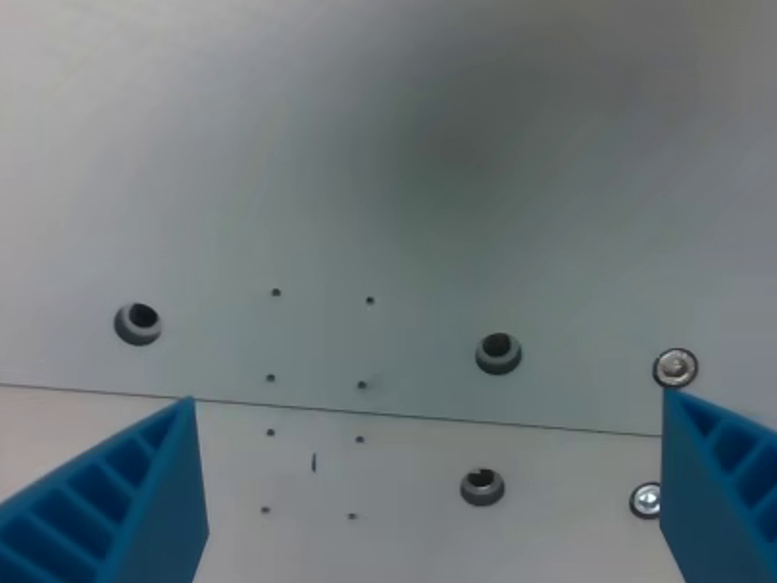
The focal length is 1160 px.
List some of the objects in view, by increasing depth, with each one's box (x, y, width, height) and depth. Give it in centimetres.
metal screw: [652, 348, 46, 41]; 46.2 cm
metal screw: [629, 483, 33, 37]; 48.3 cm

